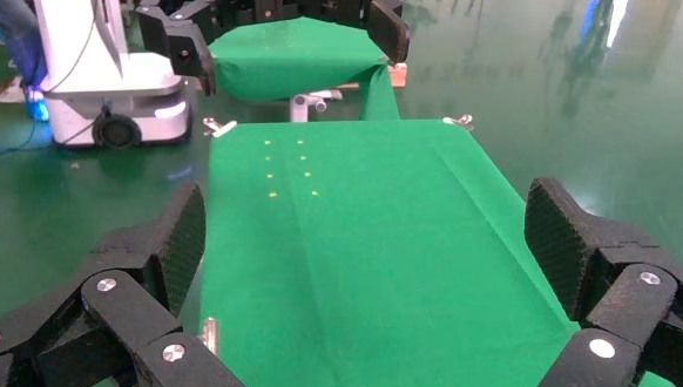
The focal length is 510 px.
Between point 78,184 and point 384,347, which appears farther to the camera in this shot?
point 78,184

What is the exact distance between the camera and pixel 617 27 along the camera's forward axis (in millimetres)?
3182

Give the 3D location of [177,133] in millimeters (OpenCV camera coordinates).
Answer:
(-631, -233, 1950)

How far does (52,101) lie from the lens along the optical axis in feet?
5.770

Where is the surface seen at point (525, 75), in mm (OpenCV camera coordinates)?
(938, -605, 2599)

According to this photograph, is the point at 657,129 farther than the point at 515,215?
Yes

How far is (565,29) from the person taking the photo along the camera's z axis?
314.7 centimetres

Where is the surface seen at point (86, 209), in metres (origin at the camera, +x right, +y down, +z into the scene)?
(-0.806, 0.050, 1.601)

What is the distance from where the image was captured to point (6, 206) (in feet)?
5.245

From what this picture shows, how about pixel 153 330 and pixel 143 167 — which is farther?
pixel 143 167

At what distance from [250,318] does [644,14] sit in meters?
3.749

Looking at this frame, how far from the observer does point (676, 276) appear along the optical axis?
0.105 m

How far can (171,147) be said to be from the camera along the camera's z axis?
190.4cm

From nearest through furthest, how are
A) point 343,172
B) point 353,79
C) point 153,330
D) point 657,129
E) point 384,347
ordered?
point 153,330 < point 384,347 < point 343,172 < point 353,79 < point 657,129

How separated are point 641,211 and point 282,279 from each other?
4.881 ft

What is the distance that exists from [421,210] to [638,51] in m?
2.677

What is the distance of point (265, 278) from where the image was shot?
746 millimetres

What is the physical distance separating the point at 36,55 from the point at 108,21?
1.031ft

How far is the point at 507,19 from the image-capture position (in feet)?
10.828

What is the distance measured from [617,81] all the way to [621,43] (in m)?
0.571

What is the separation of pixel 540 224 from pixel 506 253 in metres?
0.681

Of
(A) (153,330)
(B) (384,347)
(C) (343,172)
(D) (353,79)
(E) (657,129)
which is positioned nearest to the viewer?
(A) (153,330)

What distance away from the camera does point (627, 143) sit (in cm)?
209.5
